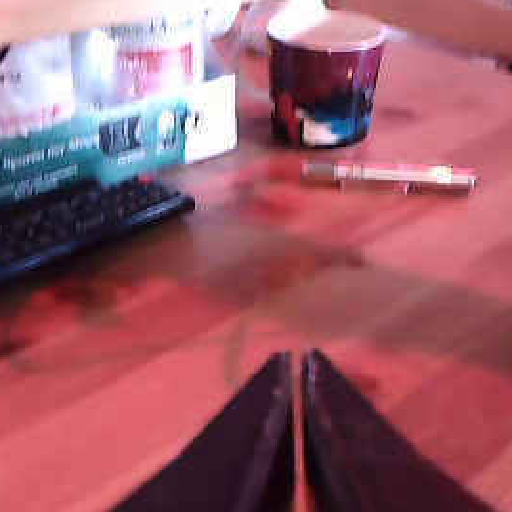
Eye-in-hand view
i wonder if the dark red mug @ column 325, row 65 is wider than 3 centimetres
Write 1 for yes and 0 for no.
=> 1
